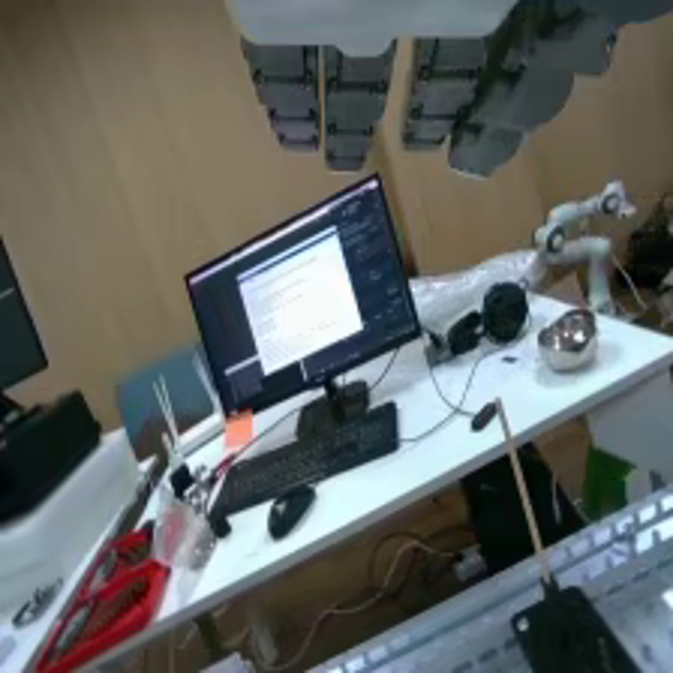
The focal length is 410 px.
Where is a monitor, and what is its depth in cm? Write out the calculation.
Location: (322, 292)
Edge pixels: (209, 353), (398, 254)
Size in the image = √((398 - 209)² + (353 - 254)²) = 213 px
True size ≈ 52.8 cm
Distance from the camera = focal length · true size / size in the image = 410 · 52.8 / 213 = 101.6 cm
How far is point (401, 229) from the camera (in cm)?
263.8
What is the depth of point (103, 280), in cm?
278.8
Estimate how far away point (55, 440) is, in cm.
110.3
